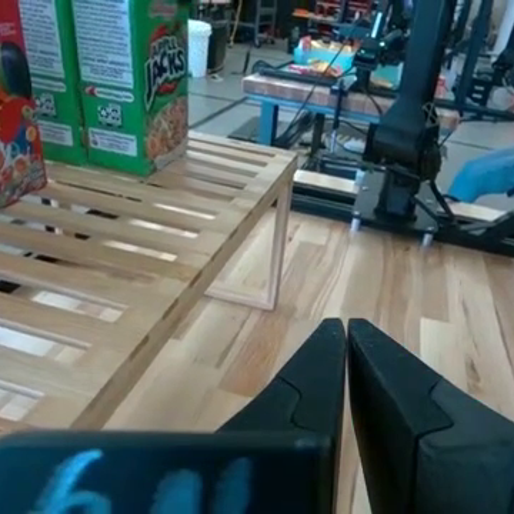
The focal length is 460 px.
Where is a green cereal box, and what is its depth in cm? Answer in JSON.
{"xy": [132, 30], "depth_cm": 27.4}
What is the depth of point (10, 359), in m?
0.168
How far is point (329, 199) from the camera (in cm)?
74.2
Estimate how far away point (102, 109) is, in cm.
30.2
